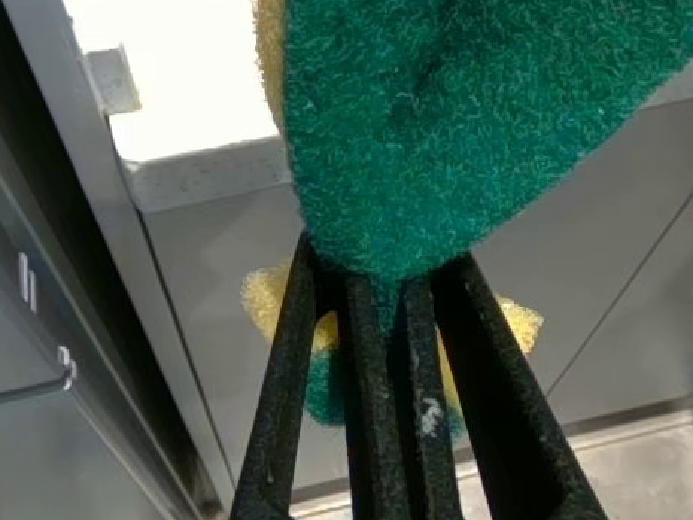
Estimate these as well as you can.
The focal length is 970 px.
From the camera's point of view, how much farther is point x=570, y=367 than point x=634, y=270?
7.8 inches
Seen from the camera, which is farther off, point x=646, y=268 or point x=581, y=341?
point x=581, y=341
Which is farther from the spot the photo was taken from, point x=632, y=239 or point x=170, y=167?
point x=632, y=239
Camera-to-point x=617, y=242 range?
25.5 inches
